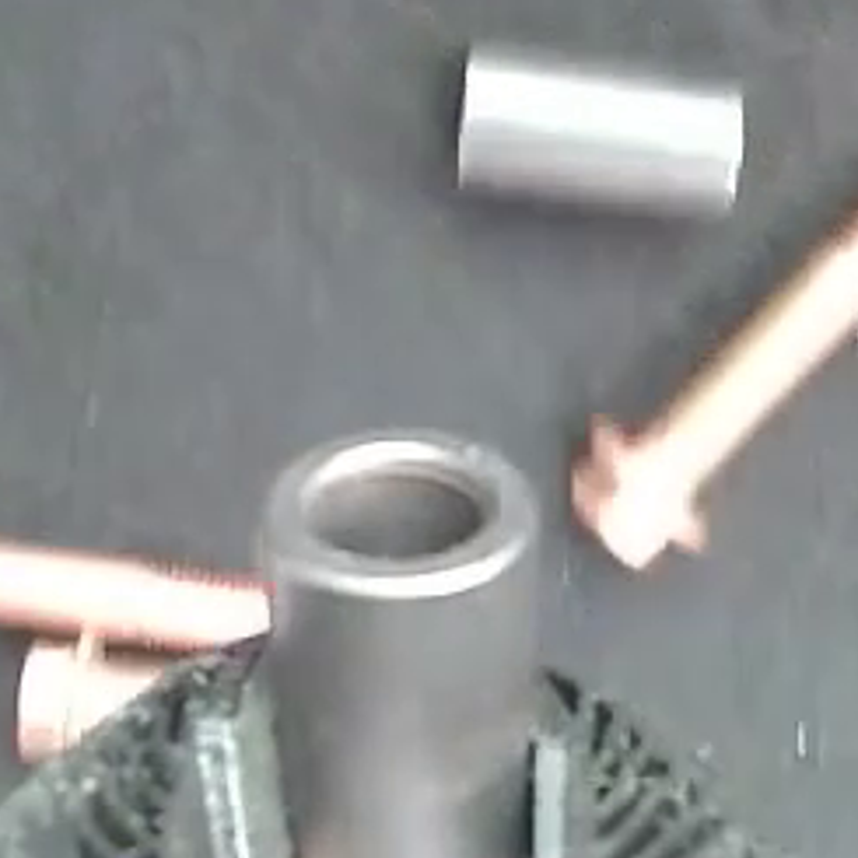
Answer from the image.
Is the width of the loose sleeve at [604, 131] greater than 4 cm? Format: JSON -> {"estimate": false}
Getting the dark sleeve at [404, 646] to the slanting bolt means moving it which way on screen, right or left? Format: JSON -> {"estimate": "right"}
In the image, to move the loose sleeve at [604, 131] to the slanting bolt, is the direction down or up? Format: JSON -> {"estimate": "down"}
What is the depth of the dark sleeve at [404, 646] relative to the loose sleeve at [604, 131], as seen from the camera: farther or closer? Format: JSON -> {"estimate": "closer"}
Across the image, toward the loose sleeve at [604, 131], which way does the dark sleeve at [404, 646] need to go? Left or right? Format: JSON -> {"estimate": "right"}
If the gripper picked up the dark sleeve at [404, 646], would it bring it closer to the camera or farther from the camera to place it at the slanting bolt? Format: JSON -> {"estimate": "farther"}
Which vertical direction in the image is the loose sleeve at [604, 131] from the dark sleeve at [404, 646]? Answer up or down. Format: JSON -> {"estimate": "up"}
